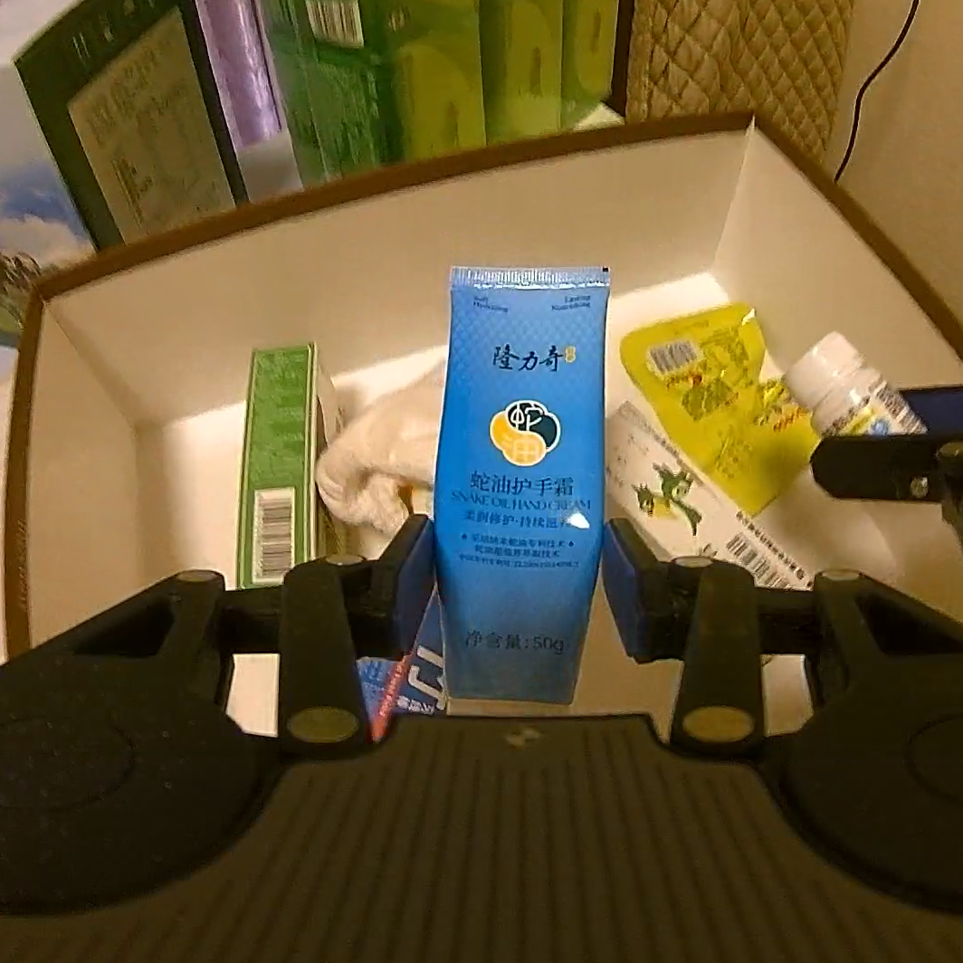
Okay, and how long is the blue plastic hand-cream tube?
9.6 centimetres
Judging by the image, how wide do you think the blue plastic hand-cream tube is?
3.4 centimetres
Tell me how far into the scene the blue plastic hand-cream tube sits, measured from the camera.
13.9 centimetres
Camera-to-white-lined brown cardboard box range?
28.1 centimetres
